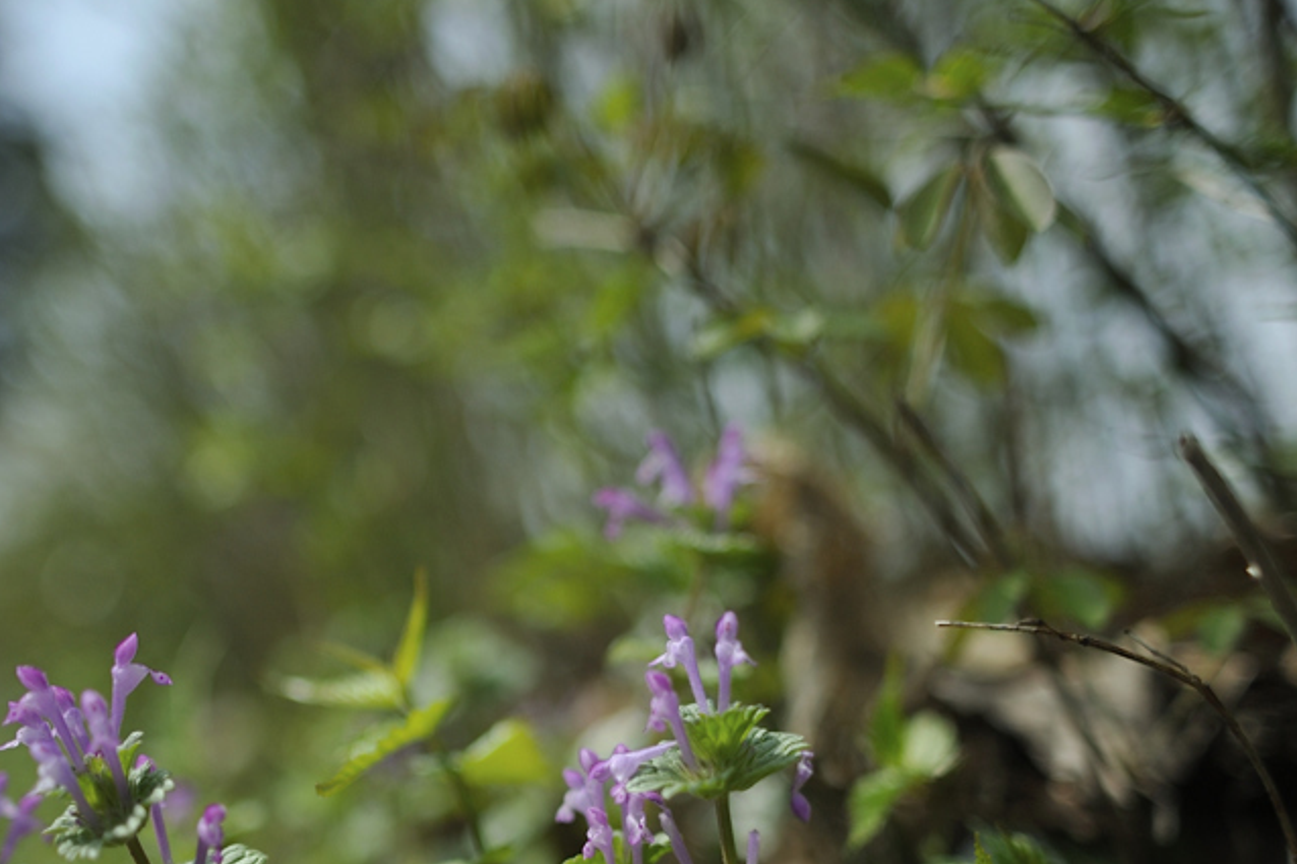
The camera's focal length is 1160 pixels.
Measure how far the thin branch located at (x=1245, y=749) and the flower cluster located at (x=88, y=755) are from each other. No need to be exact. Say it as you would aloud.
=> One hundred forty-six millimetres
Estimate how far from the lens the flower cluster located at (x=88, y=755) is. No need to be exact. Say it as you would aloud.
=> One hundred forty-nine millimetres
Let me know the depth of the thin branch located at (x=1245, y=749). No need to be exact. Say it as you would aloud.
=> One hundred forty-six millimetres
